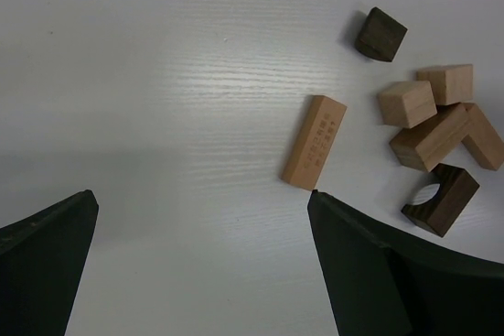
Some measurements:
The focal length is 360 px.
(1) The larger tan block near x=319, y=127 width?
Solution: Something like 0.028 metres.
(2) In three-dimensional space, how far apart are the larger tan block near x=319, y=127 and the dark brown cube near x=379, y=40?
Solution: Just about 0.083 metres.
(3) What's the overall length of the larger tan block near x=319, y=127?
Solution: Maybe 0.074 metres.
